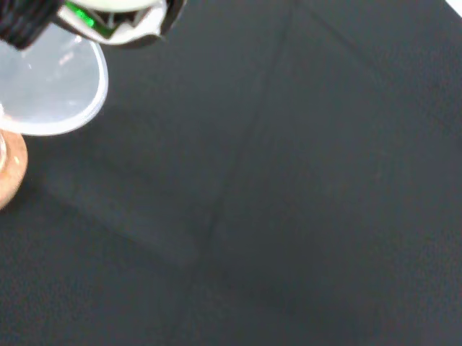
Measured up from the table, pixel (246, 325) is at 0 millimetres.
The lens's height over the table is 341 millimetres.
